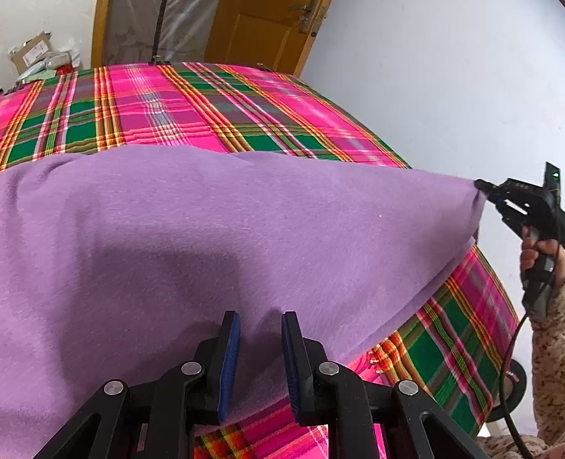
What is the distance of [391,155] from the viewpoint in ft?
1.407

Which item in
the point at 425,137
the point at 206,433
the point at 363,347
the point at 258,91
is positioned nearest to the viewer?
the point at 206,433

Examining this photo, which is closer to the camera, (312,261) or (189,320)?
(189,320)

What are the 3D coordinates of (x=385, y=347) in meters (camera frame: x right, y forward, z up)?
(0.076, 0.161, -0.083)

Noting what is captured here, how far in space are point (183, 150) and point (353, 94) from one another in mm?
1152

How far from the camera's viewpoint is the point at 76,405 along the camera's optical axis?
0.065m

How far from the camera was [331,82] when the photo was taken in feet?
3.722

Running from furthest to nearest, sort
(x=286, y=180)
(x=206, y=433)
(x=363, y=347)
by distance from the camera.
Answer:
(x=286, y=180) → (x=363, y=347) → (x=206, y=433)

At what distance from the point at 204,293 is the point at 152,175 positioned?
0.261 feet

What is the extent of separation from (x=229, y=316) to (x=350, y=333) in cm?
8.0

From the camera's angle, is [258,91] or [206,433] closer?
[206,433]

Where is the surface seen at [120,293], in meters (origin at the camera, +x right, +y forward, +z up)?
(-0.076, 0.102, -0.029)

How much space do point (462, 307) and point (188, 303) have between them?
10.70 inches

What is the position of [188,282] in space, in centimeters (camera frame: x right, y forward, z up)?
(-4.7, 12.0, -2.6)

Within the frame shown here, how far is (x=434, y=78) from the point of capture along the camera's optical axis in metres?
0.749

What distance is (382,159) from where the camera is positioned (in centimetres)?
39.1

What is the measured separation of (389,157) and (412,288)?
29.6 centimetres

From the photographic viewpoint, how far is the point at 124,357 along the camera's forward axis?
3.48 inches

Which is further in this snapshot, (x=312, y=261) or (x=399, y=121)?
(x=399, y=121)

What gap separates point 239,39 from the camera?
1.195 meters

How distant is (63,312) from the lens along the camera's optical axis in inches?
3.27

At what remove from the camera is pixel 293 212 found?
0.169m

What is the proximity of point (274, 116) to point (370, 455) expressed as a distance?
38.9cm
